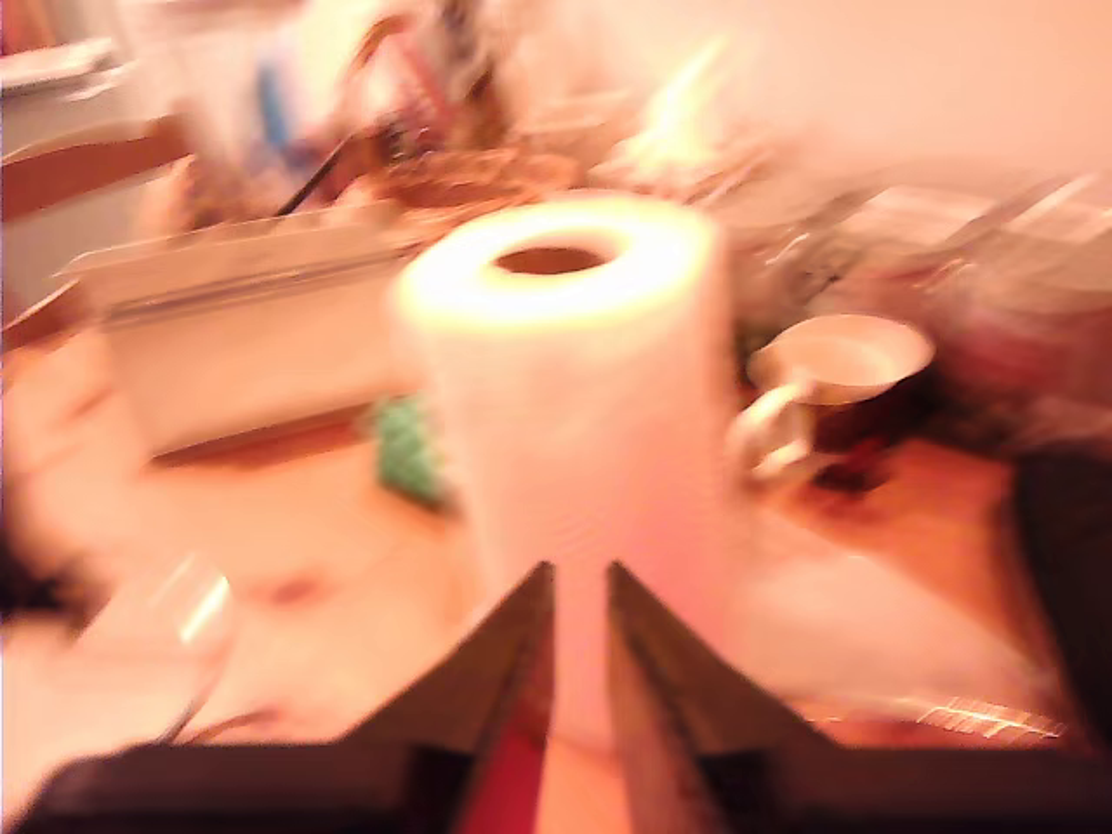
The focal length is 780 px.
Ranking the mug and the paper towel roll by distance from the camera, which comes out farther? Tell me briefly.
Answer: I'd go with the mug.
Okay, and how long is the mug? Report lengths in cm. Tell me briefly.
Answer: About 11.7 cm.
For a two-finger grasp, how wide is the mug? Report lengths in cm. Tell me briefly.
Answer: I'd estimate 8.3 cm.
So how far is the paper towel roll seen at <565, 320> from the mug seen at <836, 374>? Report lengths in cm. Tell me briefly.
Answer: roughly 29.5 cm
